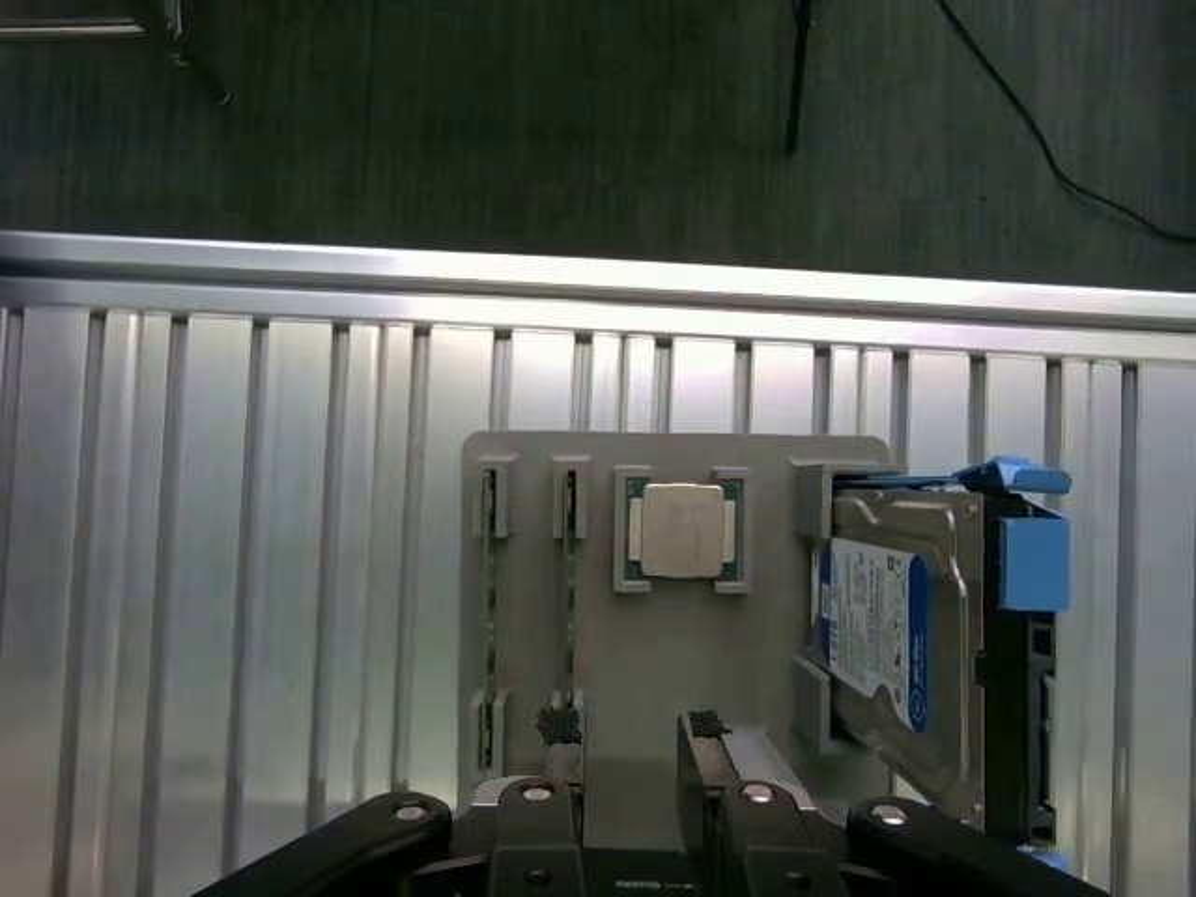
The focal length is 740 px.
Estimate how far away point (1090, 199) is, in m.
1.283
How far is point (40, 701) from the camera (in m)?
0.349
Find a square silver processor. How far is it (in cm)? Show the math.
Position in the image: (683, 537)
Edges: (682, 484), (682, 578)
Span in the image = 578 − 484 = 94 px
Actual span ≈ 4.3 cm
Distance = focal length × actual span / span in the image = 740 × 4.3 / 94 = 33.9 cm
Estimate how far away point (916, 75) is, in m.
1.278
